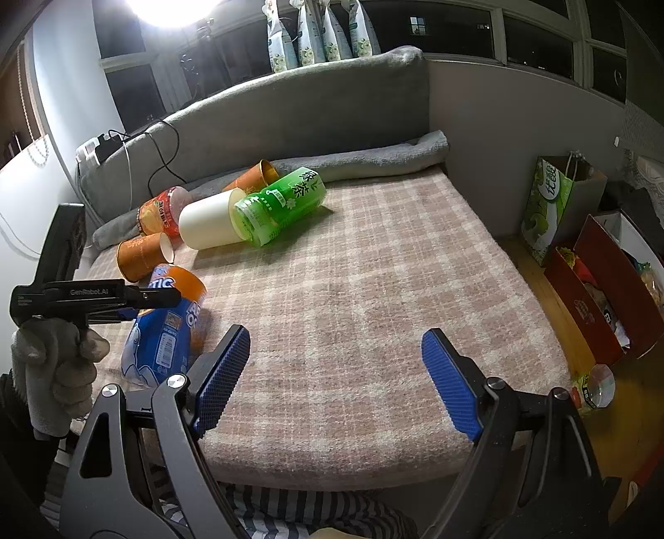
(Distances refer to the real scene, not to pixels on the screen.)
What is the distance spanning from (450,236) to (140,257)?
425mm

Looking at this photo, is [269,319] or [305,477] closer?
[305,477]

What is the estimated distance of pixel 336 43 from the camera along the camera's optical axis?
0.397 meters

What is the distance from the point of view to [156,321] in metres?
0.181

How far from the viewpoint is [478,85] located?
1.046ft

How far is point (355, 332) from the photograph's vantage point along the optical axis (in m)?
0.213

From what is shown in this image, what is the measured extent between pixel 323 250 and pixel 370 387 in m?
0.168

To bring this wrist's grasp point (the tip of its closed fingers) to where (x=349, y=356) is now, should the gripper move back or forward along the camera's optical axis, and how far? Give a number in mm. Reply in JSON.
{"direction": "forward", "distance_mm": 69}

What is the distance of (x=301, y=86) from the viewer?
0.339 meters

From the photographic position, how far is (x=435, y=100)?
13.84 inches

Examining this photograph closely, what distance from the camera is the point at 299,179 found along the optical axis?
32.1 cm

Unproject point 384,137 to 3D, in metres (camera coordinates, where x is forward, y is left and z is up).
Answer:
(0.406, -0.088, 0.219)

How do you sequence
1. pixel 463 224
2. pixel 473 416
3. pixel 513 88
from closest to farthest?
pixel 473 416 < pixel 463 224 < pixel 513 88

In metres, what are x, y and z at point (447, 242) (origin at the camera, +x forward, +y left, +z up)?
(0.267, -0.128, 0.022)

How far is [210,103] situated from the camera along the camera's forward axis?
344 millimetres

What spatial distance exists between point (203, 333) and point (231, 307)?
4.4 cm

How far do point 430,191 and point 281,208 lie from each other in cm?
21.1

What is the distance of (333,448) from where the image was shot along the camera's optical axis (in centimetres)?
14.7

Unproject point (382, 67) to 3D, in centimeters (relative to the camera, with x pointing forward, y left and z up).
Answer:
(31.5, -7.7, 30.9)

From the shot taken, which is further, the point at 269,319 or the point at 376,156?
the point at 376,156

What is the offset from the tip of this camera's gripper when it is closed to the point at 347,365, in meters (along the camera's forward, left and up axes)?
(0.064, -0.010, -0.046)

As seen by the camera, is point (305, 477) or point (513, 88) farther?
point (513, 88)

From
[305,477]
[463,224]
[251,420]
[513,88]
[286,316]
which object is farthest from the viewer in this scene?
[513,88]

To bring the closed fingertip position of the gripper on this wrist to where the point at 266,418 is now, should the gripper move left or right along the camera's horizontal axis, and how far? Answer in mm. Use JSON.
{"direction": "left", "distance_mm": 54}

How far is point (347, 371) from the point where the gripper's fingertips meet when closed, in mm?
79

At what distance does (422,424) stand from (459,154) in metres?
0.464

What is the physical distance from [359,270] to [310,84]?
308mm
